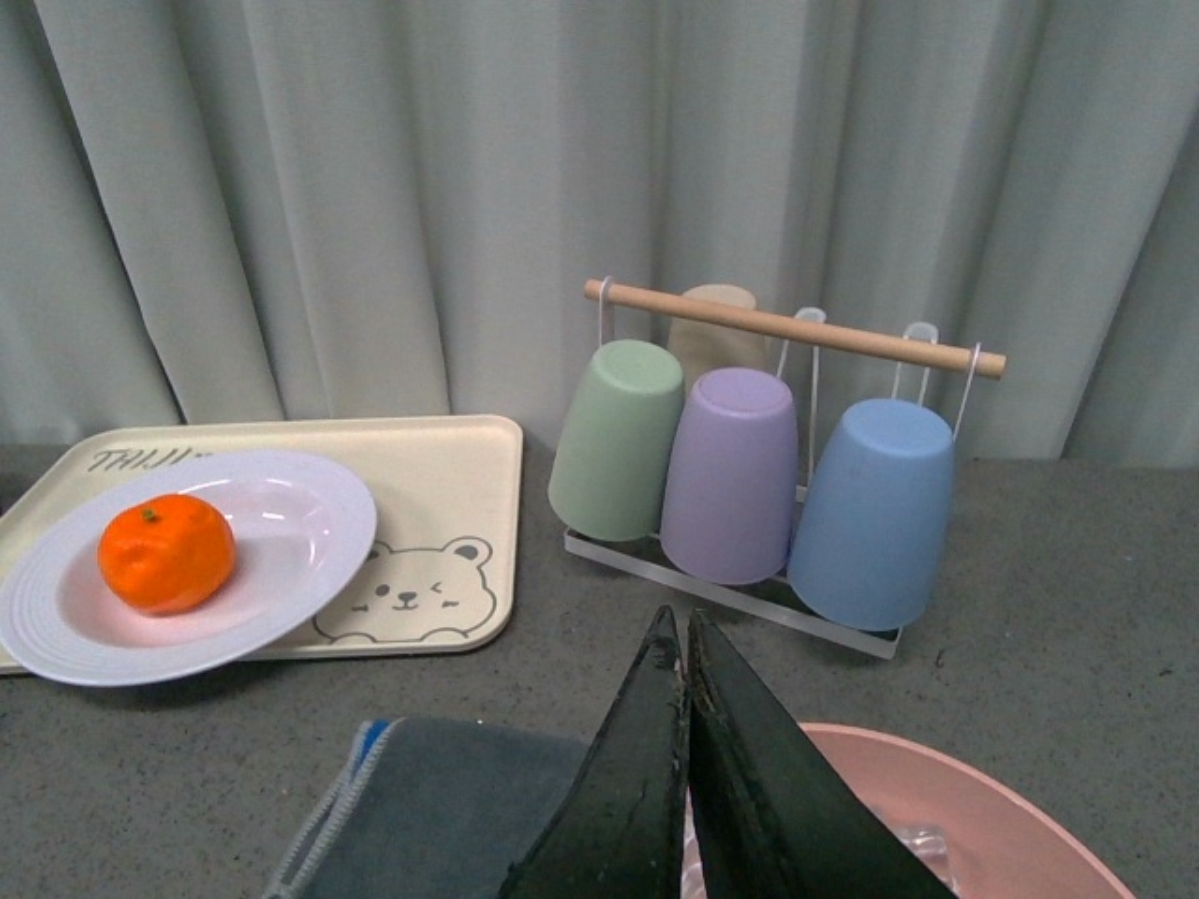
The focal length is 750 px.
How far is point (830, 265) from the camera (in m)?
0.59
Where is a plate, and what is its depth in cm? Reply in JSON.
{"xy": [283, 564], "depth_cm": 49.3}
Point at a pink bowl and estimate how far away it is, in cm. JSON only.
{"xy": [975, 825], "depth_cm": 25.4}
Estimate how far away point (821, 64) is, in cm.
48.5
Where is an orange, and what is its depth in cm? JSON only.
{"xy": [165, 551], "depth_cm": 42.9}
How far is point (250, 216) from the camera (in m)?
0.55
